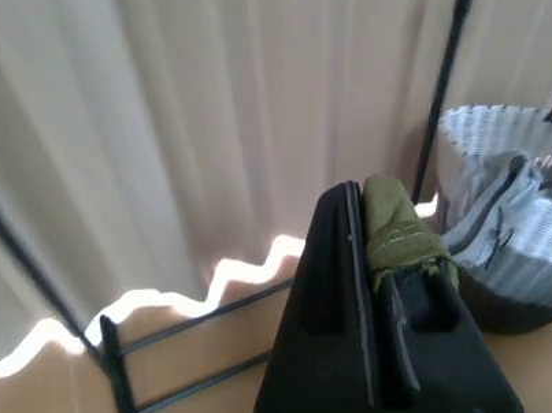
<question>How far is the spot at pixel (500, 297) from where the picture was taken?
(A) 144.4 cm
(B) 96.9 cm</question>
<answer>B</answer>
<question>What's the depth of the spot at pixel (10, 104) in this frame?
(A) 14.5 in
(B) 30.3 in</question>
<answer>B</answer>
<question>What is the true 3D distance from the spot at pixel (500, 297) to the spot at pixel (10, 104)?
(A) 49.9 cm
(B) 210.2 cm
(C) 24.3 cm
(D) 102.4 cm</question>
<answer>D</answer>
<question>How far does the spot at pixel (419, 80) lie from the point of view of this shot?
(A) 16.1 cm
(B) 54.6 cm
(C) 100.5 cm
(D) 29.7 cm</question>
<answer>C</answer>
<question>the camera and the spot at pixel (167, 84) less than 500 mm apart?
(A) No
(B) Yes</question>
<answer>A</answer>
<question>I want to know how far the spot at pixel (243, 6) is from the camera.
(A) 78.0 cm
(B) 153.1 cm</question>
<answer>A</answer>
